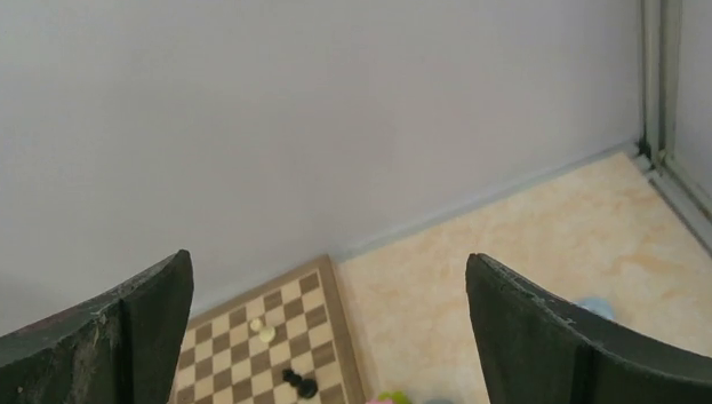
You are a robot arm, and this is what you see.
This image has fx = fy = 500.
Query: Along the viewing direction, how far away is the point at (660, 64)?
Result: about 58.3 centimetres
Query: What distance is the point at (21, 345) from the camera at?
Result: about 7.9 centimetres
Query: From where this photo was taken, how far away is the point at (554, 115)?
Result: about 64.3 centimetres
